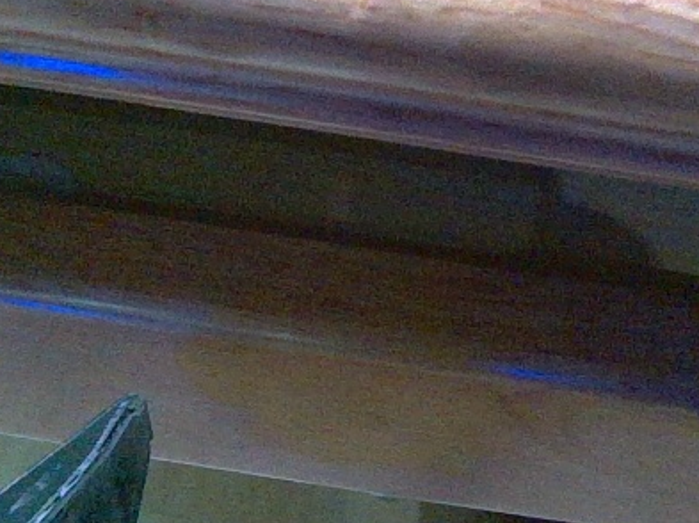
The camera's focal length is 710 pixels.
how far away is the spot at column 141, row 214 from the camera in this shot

109mm

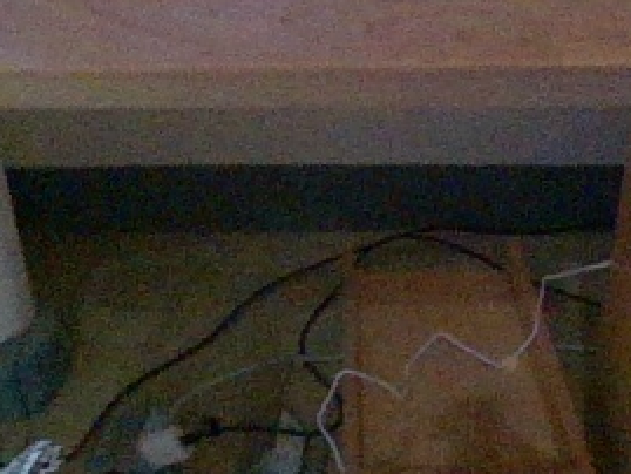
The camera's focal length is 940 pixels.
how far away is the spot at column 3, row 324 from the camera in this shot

1076mm

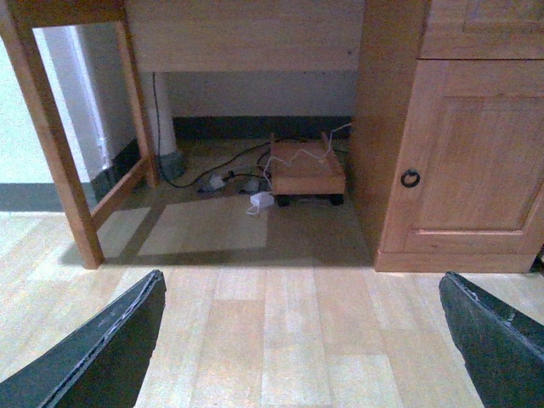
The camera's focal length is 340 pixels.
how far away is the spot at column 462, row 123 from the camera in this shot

705mm

